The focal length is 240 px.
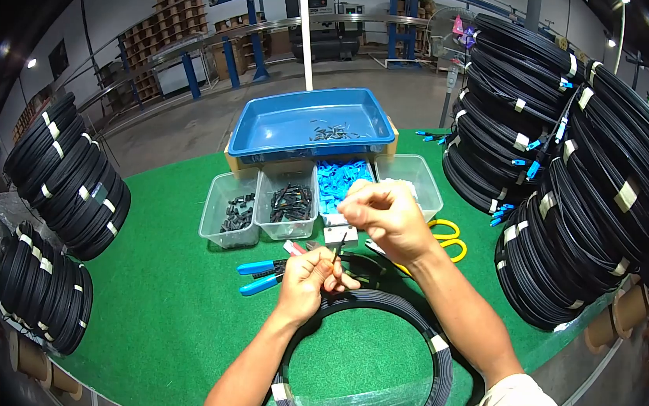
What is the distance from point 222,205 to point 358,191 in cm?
39.7

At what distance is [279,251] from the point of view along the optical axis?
45.5 centimetres

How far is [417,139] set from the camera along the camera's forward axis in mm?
677

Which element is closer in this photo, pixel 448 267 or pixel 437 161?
pixel 448 267

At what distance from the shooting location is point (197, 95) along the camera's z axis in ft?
11.322

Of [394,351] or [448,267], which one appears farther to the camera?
[394,351]

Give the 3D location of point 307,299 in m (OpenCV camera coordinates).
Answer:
(-0.021, 0.115, 0.270)

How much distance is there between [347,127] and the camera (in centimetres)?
56.6

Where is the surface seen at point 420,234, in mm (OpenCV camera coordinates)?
(101, 32, 236)

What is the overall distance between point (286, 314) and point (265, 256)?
0.195 meters

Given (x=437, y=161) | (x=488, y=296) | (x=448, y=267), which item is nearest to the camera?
(x=448, y=267)

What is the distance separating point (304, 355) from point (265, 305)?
0.111 meters

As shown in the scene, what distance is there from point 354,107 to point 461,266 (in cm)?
50.1

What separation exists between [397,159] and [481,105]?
266 mm

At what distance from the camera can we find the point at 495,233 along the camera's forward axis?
0.439m

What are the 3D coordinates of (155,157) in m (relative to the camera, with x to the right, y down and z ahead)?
(-1.681, -0.478, 1.925)

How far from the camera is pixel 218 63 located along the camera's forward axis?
3.811 metres

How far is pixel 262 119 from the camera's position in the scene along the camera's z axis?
63.5 centimetres

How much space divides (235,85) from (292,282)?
3997 mm

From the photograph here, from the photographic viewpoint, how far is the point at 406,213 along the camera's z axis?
0.771ft

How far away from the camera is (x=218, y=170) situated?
672 mm

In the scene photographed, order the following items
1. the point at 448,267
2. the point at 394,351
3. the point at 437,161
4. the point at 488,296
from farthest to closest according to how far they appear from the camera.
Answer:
the point at 437,161, the point at 488,296, the point at 394,351, the point at 448,267
